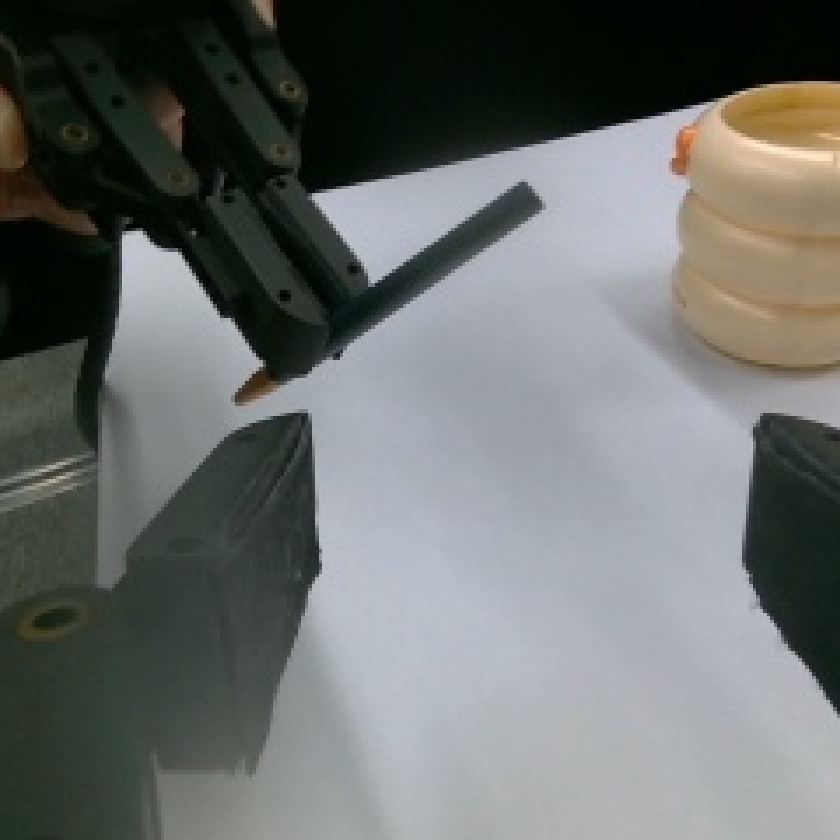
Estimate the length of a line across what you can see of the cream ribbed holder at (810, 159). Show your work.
True size ≈ 12.7 cm
Edge pixels: (812, 82), (812, 365)
Size in the image = 365 − 82 = 283 px
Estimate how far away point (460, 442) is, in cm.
32.3
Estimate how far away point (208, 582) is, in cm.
6.8
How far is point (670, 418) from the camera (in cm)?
32.1
